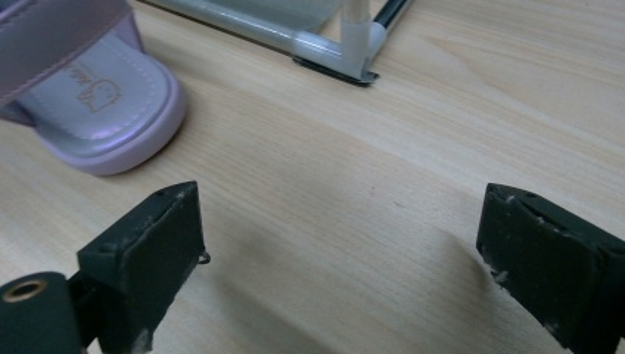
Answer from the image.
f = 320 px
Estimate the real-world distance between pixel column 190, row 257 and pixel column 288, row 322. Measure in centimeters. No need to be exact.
They're about 4 cm apart.
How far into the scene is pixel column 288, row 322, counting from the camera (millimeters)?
97 mm or so.
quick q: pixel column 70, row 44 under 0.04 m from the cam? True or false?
False
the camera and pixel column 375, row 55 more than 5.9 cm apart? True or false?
True
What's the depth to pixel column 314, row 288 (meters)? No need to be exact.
Approximately 0.10 m.
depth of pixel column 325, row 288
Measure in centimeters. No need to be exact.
Somewhere near 10 cm.
